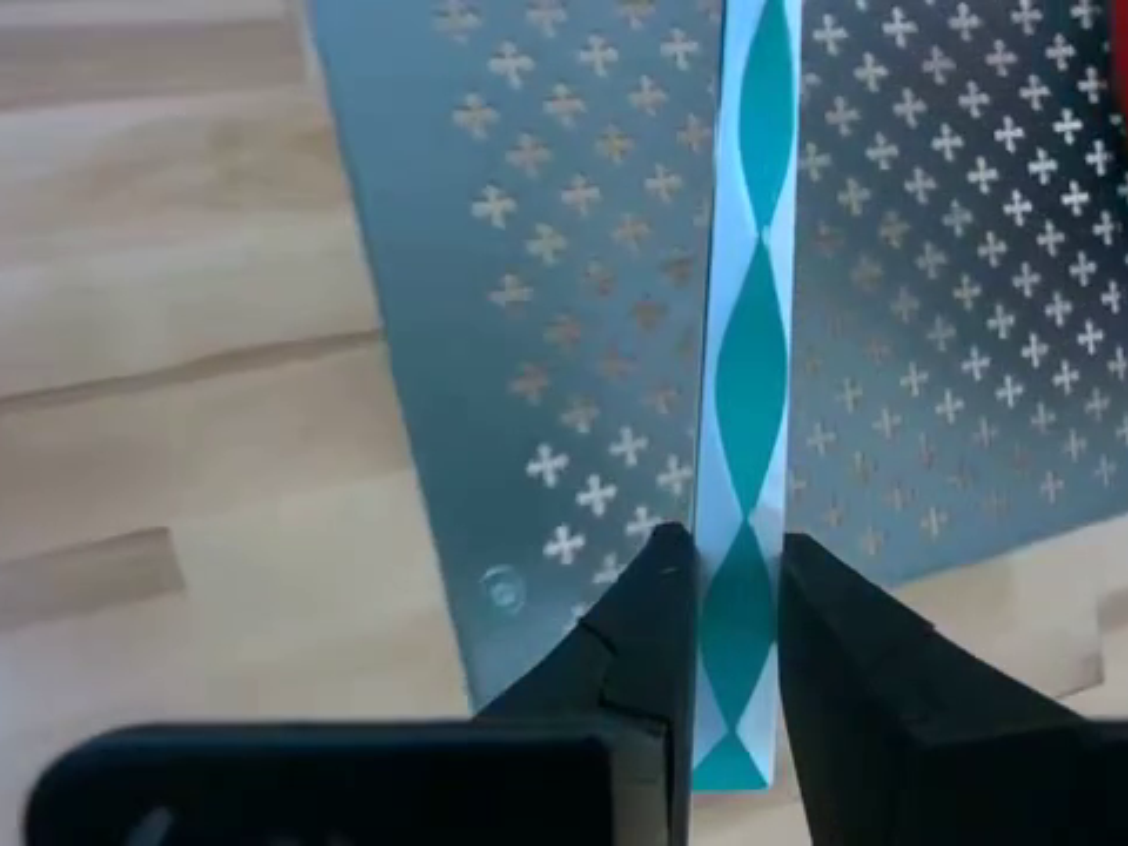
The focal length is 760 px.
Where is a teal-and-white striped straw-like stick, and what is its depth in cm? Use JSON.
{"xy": [746, 327], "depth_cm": 10.0}
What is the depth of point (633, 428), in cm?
14.5
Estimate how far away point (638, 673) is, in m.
0.065
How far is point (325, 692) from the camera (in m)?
0.263
